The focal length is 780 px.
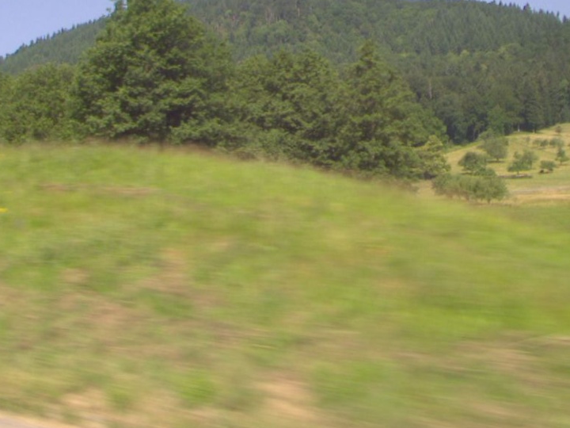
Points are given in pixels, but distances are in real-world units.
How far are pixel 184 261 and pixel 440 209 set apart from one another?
145 inches

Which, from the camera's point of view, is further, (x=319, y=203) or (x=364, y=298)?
(x=319, y=203)

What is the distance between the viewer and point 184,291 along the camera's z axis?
594 centimetres

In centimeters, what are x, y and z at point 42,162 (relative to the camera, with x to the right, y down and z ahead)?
(-360, -74, 1138)

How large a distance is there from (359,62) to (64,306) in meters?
54.6

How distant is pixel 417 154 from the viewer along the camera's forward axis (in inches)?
2295

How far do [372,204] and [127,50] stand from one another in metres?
43.5

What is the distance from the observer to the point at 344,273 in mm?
6128

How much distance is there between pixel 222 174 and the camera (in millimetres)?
9991

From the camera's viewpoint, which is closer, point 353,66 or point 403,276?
point 403,276

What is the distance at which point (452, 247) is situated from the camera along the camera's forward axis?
699 cm

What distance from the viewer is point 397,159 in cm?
5724

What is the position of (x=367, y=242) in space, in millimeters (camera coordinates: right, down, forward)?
(713, 234, 6788)

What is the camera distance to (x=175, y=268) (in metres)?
6.55

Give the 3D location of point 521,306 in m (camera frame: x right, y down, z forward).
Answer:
(1.56, 0.58, 5.23)

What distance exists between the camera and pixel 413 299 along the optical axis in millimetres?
5372

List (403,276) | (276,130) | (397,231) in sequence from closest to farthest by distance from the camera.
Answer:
(403,276)
(397,231)
(276,130)

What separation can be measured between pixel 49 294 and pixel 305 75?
62.8 m

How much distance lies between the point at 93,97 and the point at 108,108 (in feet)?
10.1

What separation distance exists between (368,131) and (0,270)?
5502 cm

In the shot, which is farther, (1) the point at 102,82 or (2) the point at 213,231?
(1) the point at 102,82

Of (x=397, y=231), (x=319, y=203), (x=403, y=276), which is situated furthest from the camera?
(x=319, y=203)

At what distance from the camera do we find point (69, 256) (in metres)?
6.69
